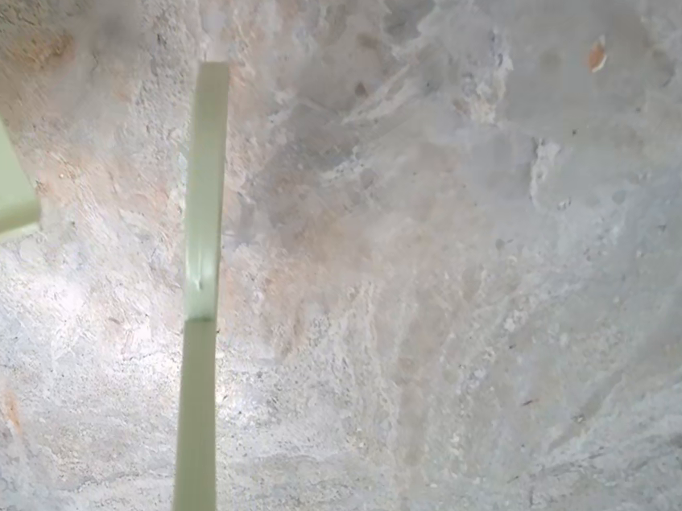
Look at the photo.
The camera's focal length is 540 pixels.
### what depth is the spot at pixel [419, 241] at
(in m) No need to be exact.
0.27

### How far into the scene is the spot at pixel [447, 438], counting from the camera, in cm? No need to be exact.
29

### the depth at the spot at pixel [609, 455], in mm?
300

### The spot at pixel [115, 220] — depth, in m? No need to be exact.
0.25

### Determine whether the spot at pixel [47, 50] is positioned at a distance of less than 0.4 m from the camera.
Yes

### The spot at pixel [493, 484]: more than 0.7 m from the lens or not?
No

